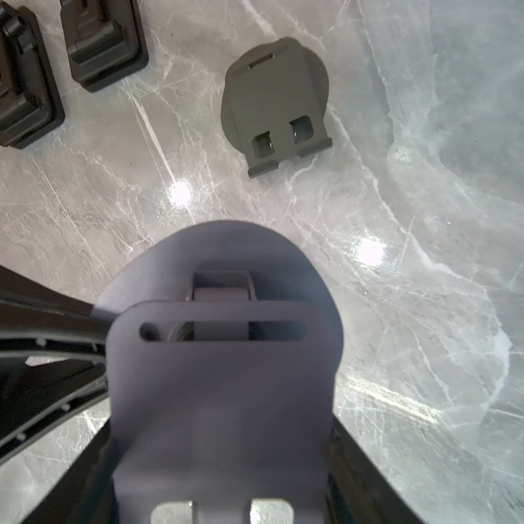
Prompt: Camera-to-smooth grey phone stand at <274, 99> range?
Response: Approx. 0.216 metres.

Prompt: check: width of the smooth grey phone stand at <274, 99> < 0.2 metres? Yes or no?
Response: Yes.

